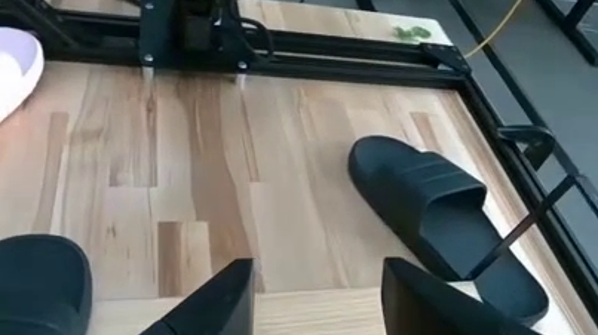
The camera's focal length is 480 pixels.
The Euclidean distance from the gripper fingertips to the board at (313, 328) is 25 cm.
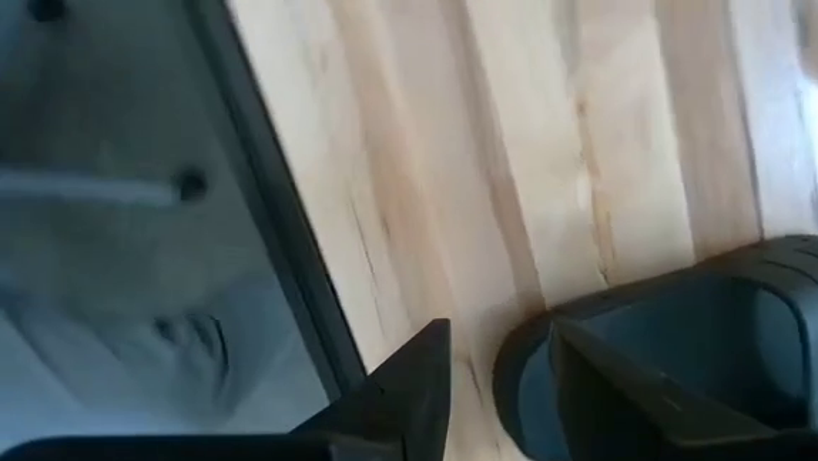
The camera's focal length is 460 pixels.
The Euclidean distance from the gripper fingertips to the black slide at (711, 350) is 19 cm.
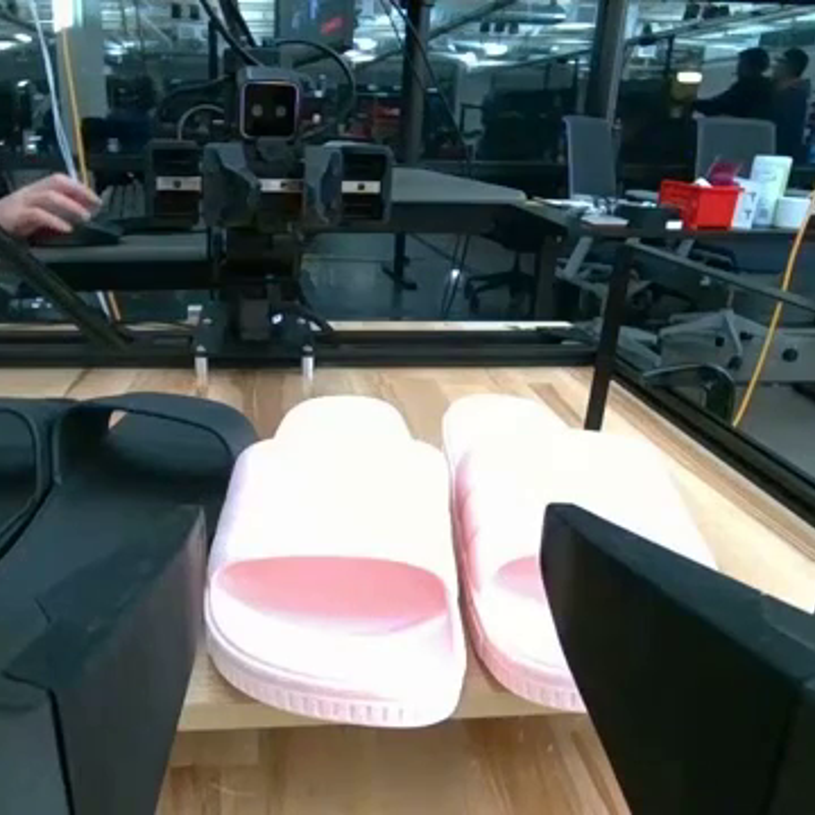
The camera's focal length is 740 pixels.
The Euclidean distance from the gripper fingertips to the slides at (333, 576) is 16 cm.
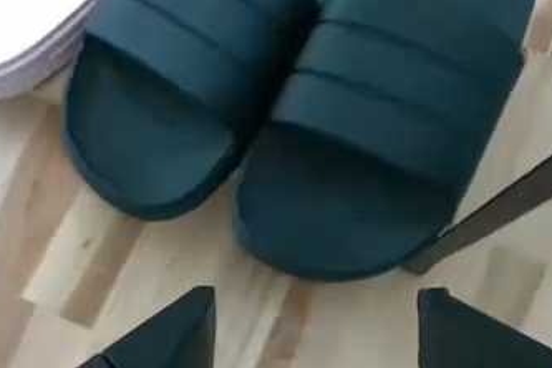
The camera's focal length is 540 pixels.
The Euclidean distance from the gripper fingertips to the black slides at (289, 101) is 13 cm.
